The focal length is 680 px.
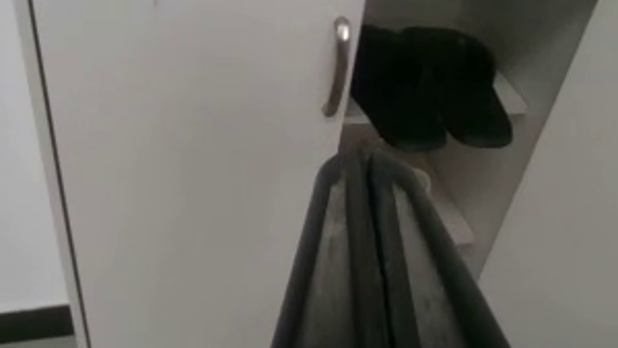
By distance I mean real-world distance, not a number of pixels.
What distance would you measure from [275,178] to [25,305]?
679 millimetres

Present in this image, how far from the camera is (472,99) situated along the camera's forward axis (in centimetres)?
79.3

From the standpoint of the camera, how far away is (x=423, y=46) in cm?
83.7

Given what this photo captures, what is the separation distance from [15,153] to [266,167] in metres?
0.466

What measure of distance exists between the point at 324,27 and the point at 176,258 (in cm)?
29.4

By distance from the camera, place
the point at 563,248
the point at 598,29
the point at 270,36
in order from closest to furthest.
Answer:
the point at 270,36
the point at 598,29
the point at 563,248

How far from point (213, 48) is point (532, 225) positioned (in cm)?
48.6

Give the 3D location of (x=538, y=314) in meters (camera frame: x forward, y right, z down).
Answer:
(0.904, 0.309, 0.189)

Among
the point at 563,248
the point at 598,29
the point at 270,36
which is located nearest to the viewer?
the point at 270,36

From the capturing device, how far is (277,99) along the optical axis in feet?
2.025

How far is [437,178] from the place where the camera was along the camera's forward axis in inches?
41.56

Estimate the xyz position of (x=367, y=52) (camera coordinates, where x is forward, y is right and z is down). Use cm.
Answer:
(82.6, 7.0, -14.7)

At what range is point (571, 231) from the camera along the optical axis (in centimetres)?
81.3

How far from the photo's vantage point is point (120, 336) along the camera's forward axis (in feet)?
2.519

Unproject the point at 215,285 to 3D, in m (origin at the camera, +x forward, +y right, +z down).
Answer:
(0.760, -0.107, 0.126)

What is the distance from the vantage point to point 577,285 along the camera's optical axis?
2.772 ft

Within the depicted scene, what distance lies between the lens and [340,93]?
0.617 meters

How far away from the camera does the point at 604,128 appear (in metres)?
0.728

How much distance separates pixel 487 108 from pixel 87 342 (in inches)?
20.78

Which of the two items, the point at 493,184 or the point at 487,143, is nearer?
the point at 487,143

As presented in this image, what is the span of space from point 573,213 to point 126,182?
517 millimetres

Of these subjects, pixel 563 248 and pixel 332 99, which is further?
pixel 563 248
